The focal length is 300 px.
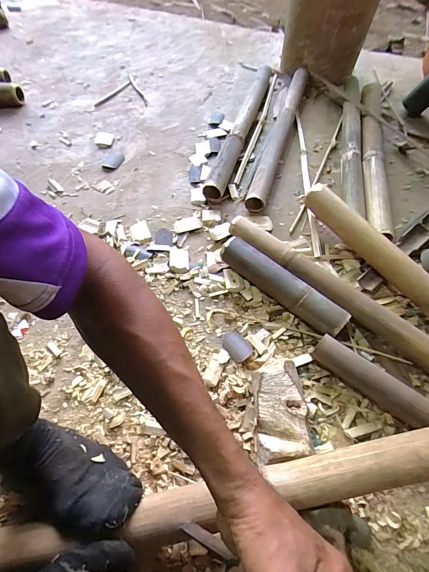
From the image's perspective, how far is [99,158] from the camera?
2.732 ft

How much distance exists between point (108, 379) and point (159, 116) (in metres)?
0.791

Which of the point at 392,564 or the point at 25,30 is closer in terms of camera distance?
the point at 392,564

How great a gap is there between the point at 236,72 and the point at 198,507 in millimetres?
1254

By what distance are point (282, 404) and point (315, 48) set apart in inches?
40.73

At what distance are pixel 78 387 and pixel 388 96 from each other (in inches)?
47.55

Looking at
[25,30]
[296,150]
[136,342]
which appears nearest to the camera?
[136,342]

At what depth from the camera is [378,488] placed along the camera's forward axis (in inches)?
14.30

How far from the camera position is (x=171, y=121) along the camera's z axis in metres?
0.917

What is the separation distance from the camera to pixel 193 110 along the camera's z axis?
96.2 cm

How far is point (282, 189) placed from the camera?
780mm

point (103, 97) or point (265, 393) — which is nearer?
point (265, 393)

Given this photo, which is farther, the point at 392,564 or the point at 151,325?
the point at 392,564

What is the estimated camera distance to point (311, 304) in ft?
1.750

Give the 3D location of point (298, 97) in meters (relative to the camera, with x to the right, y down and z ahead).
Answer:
(0.244, -0.548, 0.882)

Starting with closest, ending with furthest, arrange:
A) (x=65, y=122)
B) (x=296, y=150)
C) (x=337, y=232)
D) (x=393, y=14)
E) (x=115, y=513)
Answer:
(x=115, y=513) → (x=337, y=232) → (x=296, y=150) → (x=65, y=122) → (x=393, y=14)

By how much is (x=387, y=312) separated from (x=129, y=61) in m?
1.219

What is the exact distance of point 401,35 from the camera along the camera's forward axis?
1.577 metres

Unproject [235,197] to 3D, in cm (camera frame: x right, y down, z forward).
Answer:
(5.3, -21.7, 74.5)

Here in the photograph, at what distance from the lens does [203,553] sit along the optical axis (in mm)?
399

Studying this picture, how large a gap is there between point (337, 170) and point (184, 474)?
2.541 ft

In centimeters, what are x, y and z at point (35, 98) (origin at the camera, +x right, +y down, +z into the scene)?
(-58.4, -61.2, 99.1)

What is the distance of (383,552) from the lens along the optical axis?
41.0cm
